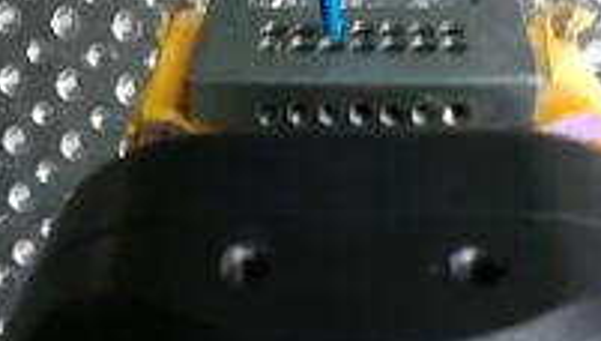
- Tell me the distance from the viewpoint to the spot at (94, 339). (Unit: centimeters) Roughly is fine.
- ~7 cm
